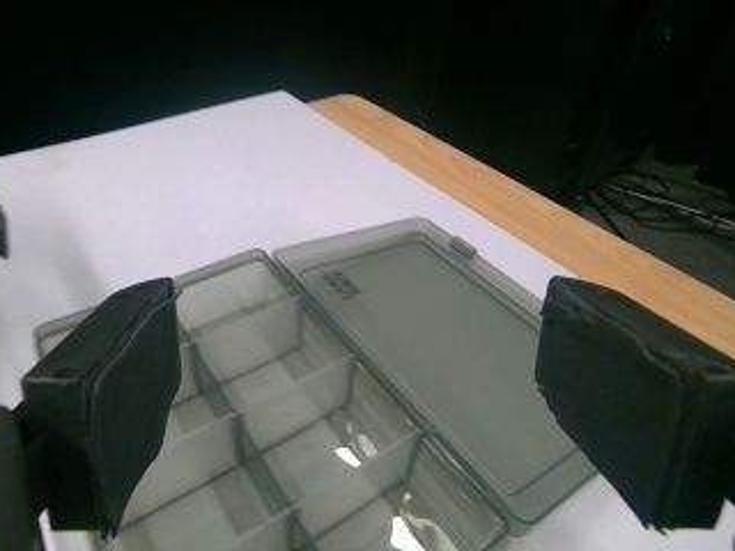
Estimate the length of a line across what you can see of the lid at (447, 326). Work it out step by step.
Actual span ≈ 20.6 cm
Edges: (360, 231), (587, 480)
Span in the image = sqrt((587 - 360)^2 + (480 - 231)^2) = 337 px
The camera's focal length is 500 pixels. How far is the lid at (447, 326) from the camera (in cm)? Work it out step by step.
Depth = focal length * actual span / span in the image = 500 * 20.6 / 337 = 30.6 cm
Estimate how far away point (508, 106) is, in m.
1.421
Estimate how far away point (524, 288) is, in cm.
33.7
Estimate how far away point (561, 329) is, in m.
0.088
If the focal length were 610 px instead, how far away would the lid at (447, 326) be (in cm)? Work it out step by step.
Depth = focal length * actual span / span in the image = 610 * 20.6 / 337 = 37.3 cm
